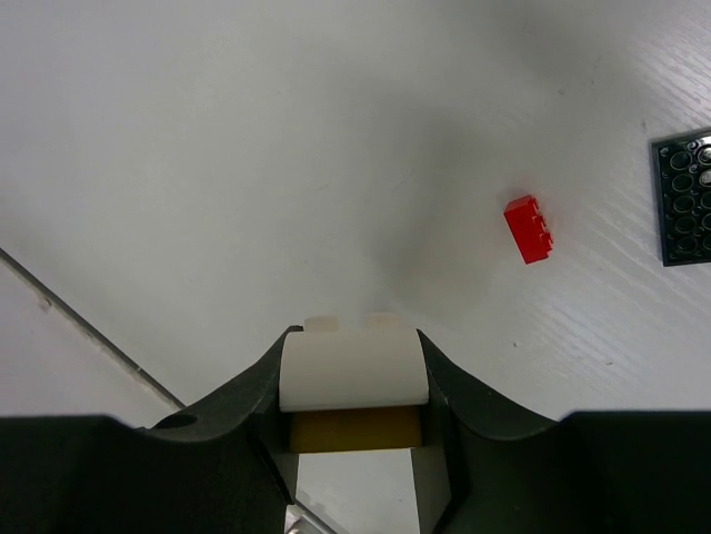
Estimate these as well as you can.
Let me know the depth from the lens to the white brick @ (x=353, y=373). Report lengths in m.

0.100

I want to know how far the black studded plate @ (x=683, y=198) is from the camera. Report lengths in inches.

6.2

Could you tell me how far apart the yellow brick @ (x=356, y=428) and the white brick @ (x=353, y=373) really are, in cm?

1.5

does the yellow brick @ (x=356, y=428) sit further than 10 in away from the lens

No.

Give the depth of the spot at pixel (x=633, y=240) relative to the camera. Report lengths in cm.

17.2

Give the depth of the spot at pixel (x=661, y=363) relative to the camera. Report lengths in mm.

186

